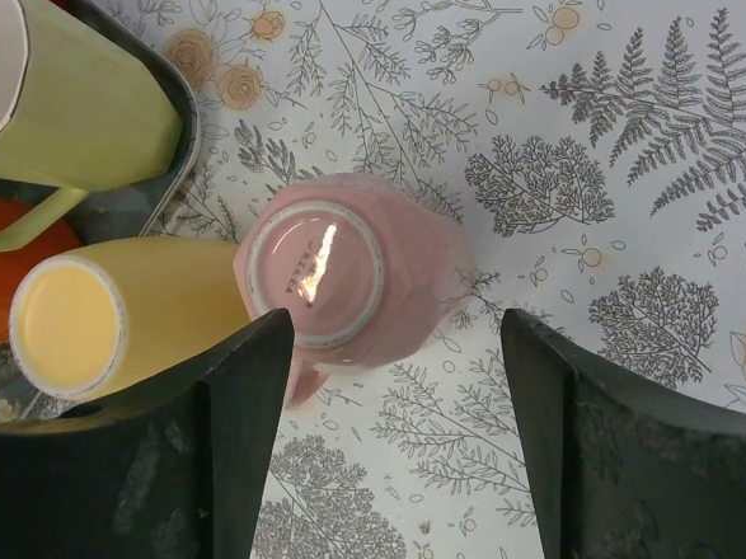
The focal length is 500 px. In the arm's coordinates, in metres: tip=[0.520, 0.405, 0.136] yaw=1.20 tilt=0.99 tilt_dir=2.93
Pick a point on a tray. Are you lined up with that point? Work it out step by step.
Tray: pixel (121, 212)
Spot straight below the gripper: (403, 322)
Gap right in the picture ≈ -0.198 m
Gap up in the picture ≈ 0.065 m
Picture right, in the arm's axes = (cos(yaw), sin(yaw)) = (cos(1.20), sin(1.20)) = (0.362, 0.932)
Picture up, in the arm's axes = (-sin(yaw), cos(yaw)) = (-0.932, 0.362)
Move = gap right · picture right + gap up · picture up = -0.198 · (0.362, 0.932) + 0.065 · (-0.932, 0.362) = (-0.132, -0.161) m
New position = tip + move = (0.520, 0.405) + (-0.132, -0.161) = (0.388, 0.244) m
Length of the move = √((-0.132)² + (-0.161)²) = 0.208 m
Lined up (within 0.02 m)? 0.208 ≥ 0.02, so no
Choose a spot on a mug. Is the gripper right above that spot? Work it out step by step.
Mug: pixel (81, 121)
Spot straight below the gripper: (403, 322)
Gap right in the picture ≈ -0.147 m
Gap up in the picture ≈ 0.089 m
Picture right, in the arm's axes = (cos(yaw), sin(yaw)) = (cos(1.20), sin(1.20)) = (0.362, 0.932)
Picture up, in the arm's axes = (-sin(yaw), cos(yaw)) = (-0.932, 0.362)
Move = gap right · picture right + gap up · picture up = -0.147 · (0.362, 0.932) + 0.089 · (-0.932, 0.362) = (-0.136, -0.105) m
New position = tip + move = (0.520, 0.405) + (-0.136, -0.105) = (0.384, 0.300) m
Length of the move = √((-0.136)² + (-0.105)²) = 0.172 m
Lined up (within 0.02 m)? 0.172 ≥ 0.02, so no
